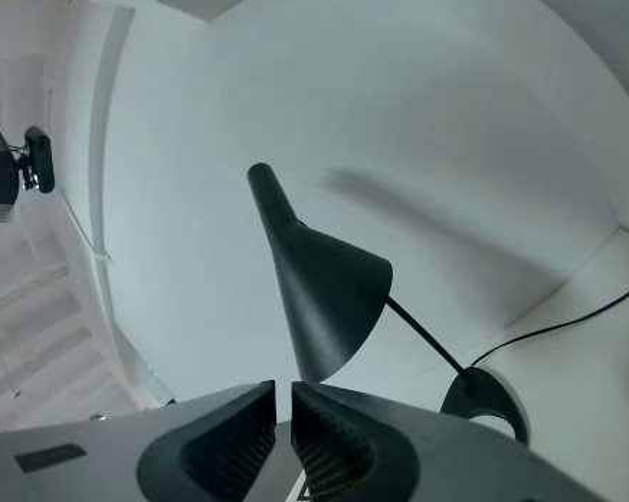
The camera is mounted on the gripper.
From where this photo was taken, how far away is point 210,199, in centimetres? Tell me briefly.
Answer: Somewhere near 47.5 cm.
Which is nearer to us in this shot, point 121,351 or point 110,297? Tell me briefly.
Answer: Point 110,297 is the nearer one.
Which object lies further away from the lens, point 416,236 or point 138,391? Tell me briefly.
Answer: Point 138,391 is deeper.
How far does point 383,217 lie from the point of view of this shot, in centimetres? Tell me briefly.
Answer: The camera is 34.8 cm from point 383,217.
